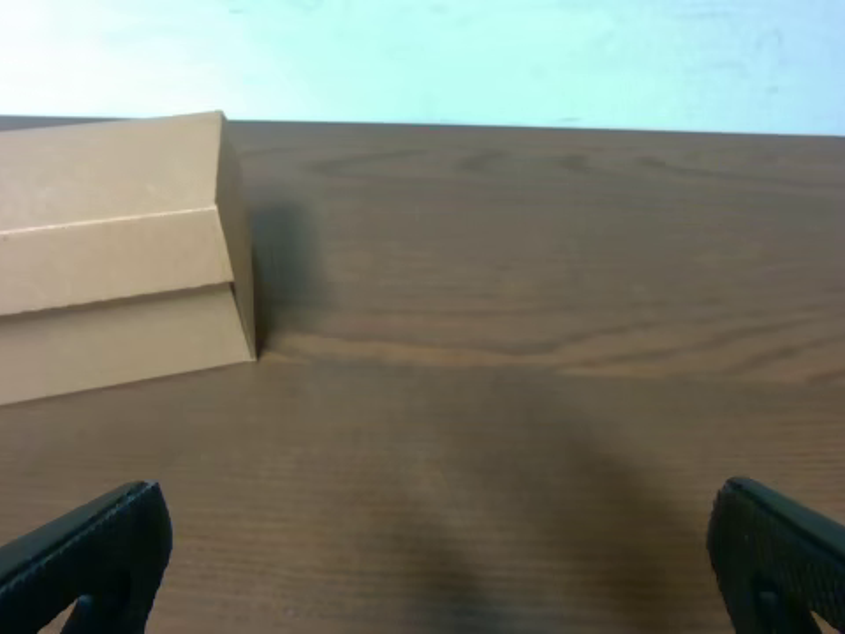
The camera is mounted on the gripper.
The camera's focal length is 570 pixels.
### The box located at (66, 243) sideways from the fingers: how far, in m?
I'd say 0.166 m left.

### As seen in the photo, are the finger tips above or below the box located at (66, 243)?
In the photo, the finger tips are below the box located at (66, 243).

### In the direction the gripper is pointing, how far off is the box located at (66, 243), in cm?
That'd be 17.1 cm.

